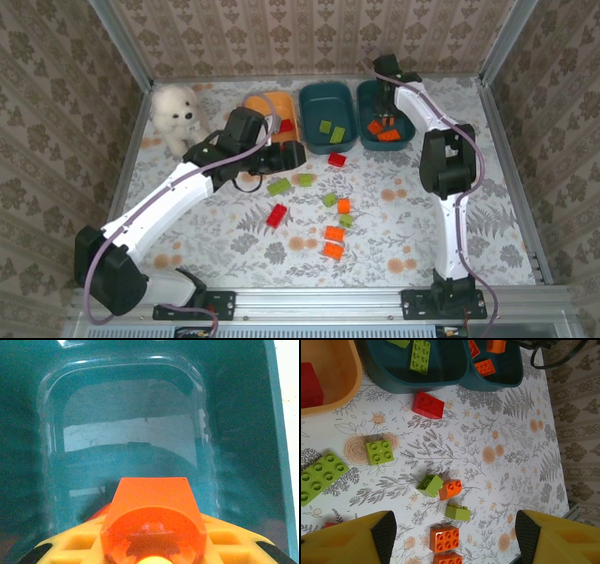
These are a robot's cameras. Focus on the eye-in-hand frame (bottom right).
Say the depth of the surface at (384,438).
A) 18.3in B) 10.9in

B

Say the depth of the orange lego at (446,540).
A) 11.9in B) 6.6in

A

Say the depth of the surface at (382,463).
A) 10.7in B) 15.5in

A

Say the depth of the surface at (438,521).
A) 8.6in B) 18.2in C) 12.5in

C

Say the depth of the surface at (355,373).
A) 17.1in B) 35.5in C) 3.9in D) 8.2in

D

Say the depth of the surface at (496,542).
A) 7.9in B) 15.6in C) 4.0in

B

